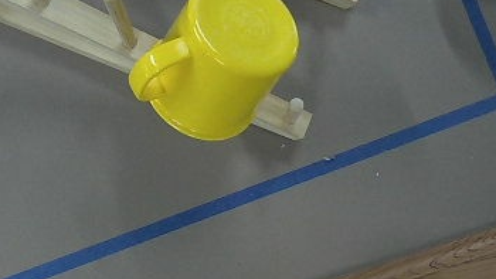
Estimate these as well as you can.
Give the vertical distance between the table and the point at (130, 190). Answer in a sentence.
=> Its height is 0.000 metres.
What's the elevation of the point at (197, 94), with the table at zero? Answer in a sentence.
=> It's 0.090 metres up.
